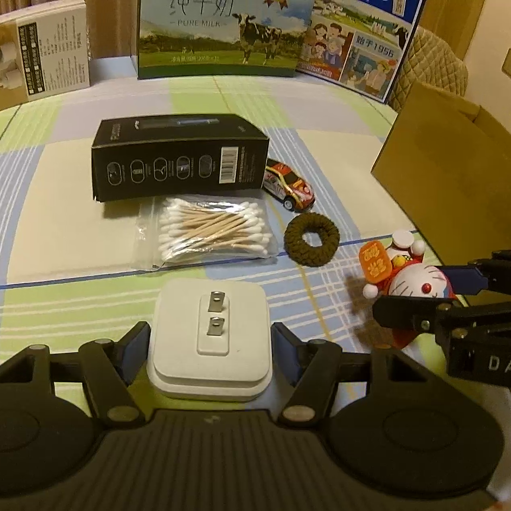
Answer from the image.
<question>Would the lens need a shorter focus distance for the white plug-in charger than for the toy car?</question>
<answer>Yes</answer>
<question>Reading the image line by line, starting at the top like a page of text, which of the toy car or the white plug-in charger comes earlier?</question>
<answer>The toy car</answer>
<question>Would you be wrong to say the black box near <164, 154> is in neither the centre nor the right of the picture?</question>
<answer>No</answer>
